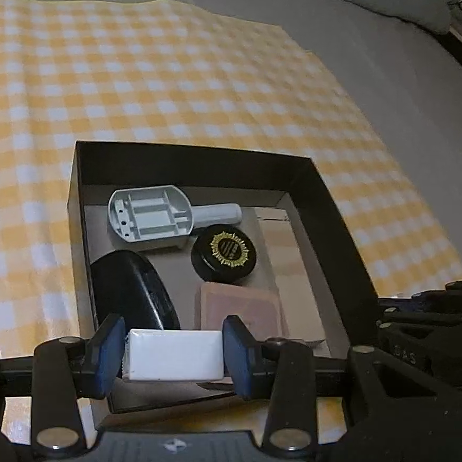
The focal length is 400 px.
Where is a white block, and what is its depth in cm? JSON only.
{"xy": [155, 354], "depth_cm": 13.7}
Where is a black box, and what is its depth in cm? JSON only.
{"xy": [249, 178], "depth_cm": 32.5}
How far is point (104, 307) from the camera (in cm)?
24.0
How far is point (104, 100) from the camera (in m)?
0.392
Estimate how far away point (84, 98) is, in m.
0.387
